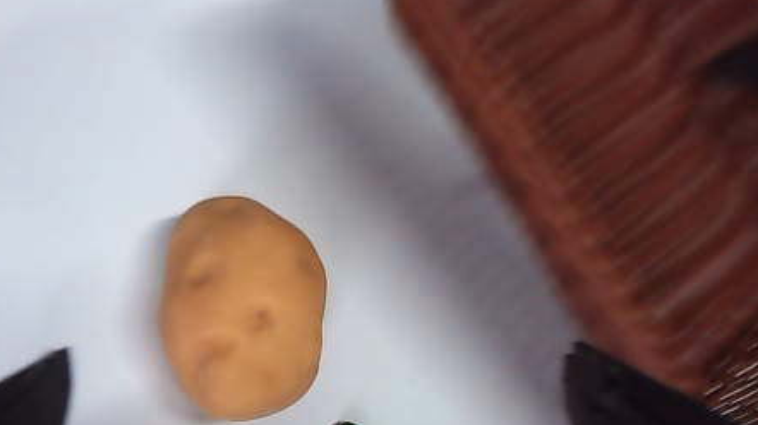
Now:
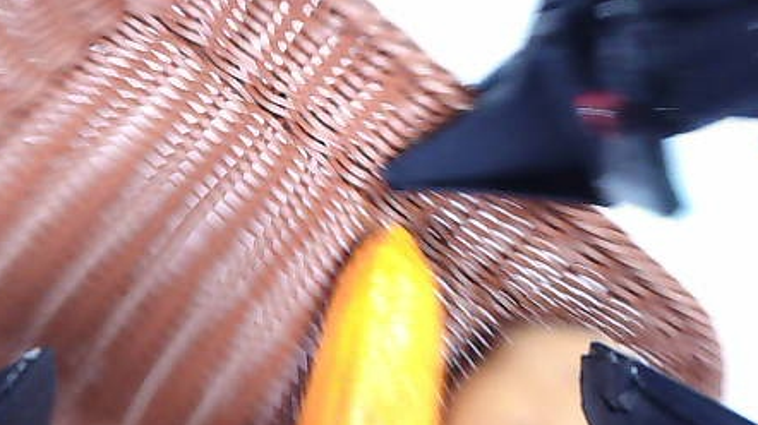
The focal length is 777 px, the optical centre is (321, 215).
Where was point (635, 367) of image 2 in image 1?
on the gripper
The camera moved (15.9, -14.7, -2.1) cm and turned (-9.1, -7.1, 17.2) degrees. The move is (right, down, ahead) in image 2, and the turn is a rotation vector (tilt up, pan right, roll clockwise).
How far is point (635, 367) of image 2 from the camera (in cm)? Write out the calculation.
In image 1: it moves with the camera, so can't triangulate
Depth: about 10.2 cm
